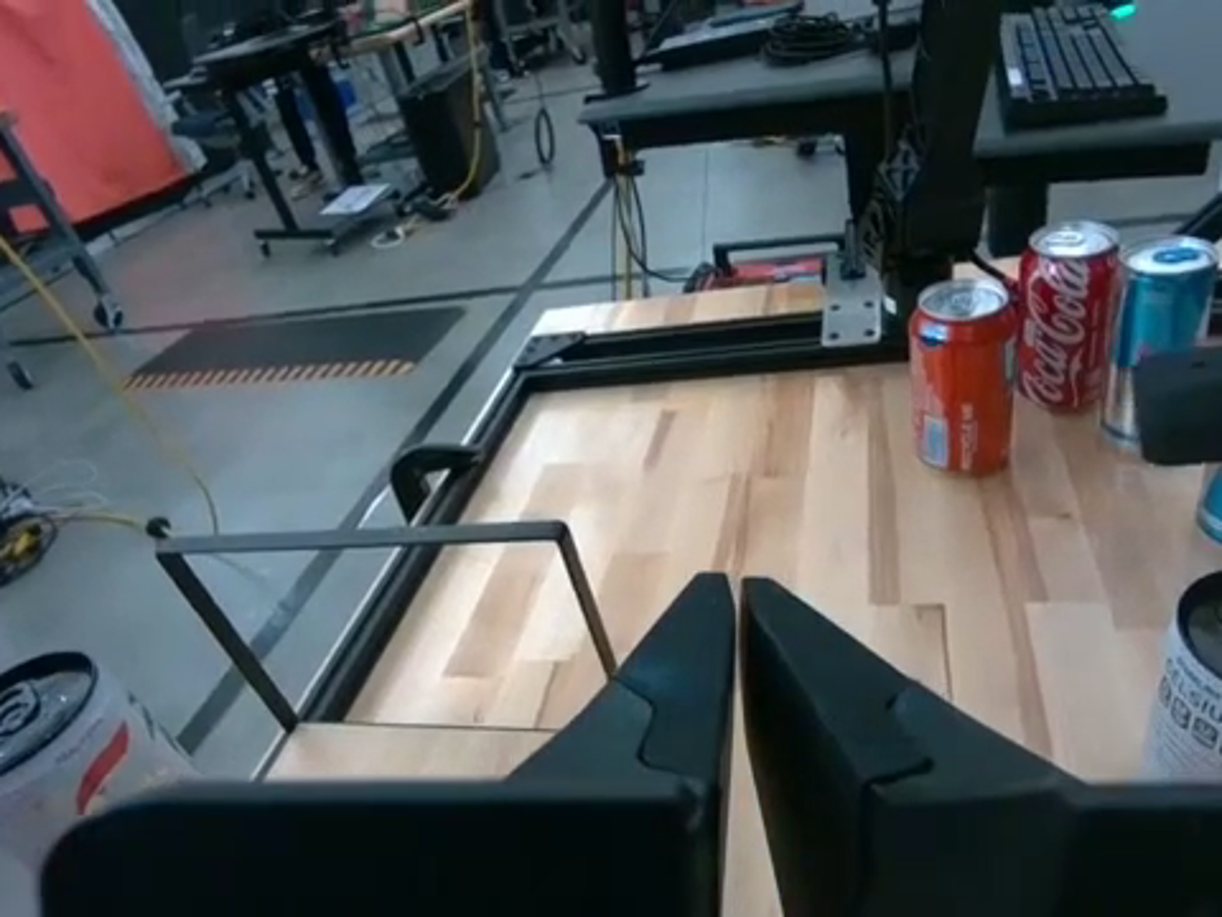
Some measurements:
In a selfie-style mirrored version of this photo, is the red can near (x=1073, y=253) on the left side?

yes

To centre the orange can near (x=966, y=319), which direction would be productive to pan, right or left?

right

Suppose the orange can near (x=966, y=319) gets bumped rightward in the photo. Does that move it toward the centre?

no

If the camera panned left, would the red can near (x=1073, y=253)'s distance from the centre of the view grow?

yes

